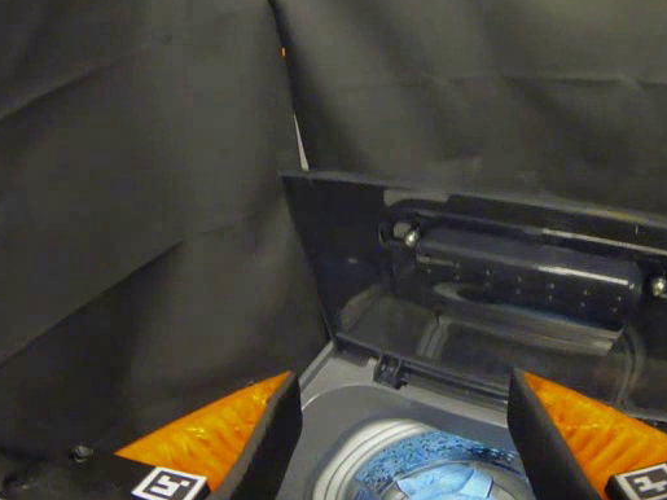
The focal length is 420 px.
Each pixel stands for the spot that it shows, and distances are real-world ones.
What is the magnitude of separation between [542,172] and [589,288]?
21.09 inches

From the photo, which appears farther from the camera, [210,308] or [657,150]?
[210,308]

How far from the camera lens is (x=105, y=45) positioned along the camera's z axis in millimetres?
498

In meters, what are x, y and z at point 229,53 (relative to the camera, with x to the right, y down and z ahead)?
(-0.183, -0.356, 0.610)

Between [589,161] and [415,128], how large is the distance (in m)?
0.317

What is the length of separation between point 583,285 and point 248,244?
0.646 m

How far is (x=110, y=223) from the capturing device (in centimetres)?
62.9

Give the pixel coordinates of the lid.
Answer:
[529,293]

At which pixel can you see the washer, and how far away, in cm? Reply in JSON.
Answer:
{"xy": [347, 409], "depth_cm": 42.6}

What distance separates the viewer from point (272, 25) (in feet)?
2.045

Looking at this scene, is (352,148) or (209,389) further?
(209,389)

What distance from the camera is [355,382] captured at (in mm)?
407

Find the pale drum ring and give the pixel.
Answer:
[336, 483]

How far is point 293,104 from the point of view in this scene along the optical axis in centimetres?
72.3

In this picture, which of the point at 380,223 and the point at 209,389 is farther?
the point at 209,389

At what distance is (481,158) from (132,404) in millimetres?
895

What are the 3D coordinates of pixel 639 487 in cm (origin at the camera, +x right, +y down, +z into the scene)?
(5.9, 6.0, 5.7)

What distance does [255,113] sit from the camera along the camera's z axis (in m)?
0.681

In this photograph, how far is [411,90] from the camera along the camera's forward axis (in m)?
0.666

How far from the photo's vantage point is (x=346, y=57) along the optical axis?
64.9 cm

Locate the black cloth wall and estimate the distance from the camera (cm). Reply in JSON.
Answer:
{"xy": [64, 123], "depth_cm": 51.4}
